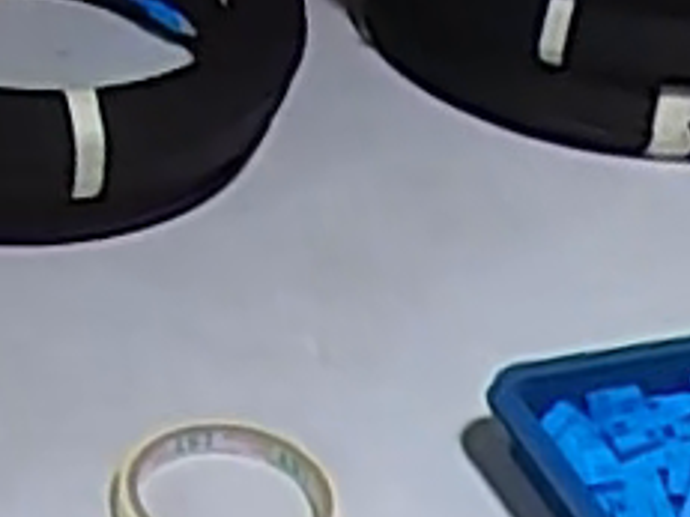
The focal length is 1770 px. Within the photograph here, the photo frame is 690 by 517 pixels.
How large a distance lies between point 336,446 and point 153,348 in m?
0.097

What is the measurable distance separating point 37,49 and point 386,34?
20.7cm

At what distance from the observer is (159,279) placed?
0.836 meters

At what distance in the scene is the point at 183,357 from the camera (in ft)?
2.604

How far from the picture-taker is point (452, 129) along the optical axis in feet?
3.261

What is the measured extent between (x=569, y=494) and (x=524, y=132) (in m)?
0.306

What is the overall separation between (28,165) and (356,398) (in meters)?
0.184

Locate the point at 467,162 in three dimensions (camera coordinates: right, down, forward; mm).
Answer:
(66, -52, 969)

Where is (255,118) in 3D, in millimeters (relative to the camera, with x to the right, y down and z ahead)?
(-43, -68, 854)

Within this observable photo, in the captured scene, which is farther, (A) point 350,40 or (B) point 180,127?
(A) point 350,40

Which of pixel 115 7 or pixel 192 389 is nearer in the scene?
pixel 192 389

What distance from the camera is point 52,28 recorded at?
3.422ft

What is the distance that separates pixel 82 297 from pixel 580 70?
31.5cm

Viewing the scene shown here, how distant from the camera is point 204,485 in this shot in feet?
2.378

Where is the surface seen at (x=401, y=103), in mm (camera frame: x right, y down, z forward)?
(32, -88, 1002)

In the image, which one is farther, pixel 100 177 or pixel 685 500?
pixel 100 177

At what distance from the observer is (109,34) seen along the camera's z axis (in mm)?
1039

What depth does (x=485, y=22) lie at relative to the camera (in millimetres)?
979

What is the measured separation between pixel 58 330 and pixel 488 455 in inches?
7.86

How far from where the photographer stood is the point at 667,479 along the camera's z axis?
0.746m

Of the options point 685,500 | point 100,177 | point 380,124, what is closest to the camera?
point 685,500

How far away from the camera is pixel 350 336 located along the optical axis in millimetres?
823

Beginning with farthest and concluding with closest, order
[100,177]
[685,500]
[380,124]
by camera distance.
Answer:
[380,124], [100,177], [685,500]
